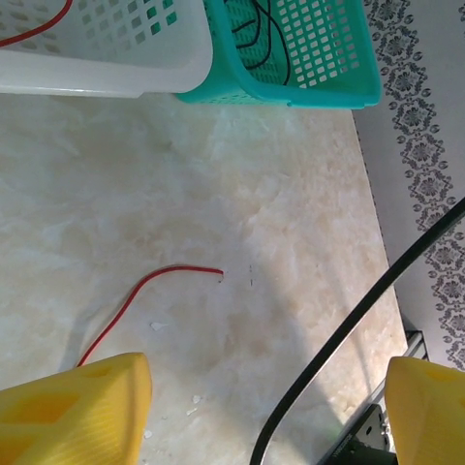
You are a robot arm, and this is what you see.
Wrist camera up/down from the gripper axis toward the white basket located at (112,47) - up
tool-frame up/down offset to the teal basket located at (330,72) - up by 4.8 centimetres
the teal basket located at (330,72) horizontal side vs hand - right
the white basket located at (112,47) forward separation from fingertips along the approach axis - 22.3 centimetres
